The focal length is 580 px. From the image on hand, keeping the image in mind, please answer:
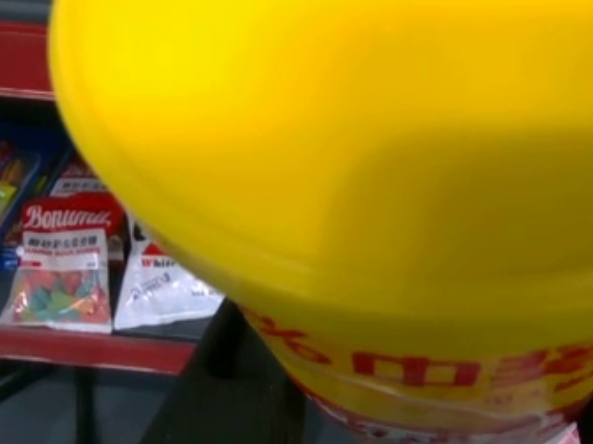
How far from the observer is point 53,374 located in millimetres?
1111

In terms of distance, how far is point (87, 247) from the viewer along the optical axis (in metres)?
0.72

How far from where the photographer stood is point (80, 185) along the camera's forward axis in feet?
2.58

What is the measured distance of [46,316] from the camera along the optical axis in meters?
0.70

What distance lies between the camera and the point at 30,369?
1.09 metres

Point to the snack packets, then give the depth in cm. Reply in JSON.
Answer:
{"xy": [59, 245], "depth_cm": 72.5}

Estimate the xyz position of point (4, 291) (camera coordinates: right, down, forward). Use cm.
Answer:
(-33.4, 8.2, 73.2)

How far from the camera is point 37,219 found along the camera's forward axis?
74.8cm

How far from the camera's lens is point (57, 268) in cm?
71.8

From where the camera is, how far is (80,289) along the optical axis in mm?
708

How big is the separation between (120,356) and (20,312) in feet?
0.40

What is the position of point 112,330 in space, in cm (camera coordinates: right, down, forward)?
(-20.5, 12.4, 69.4)
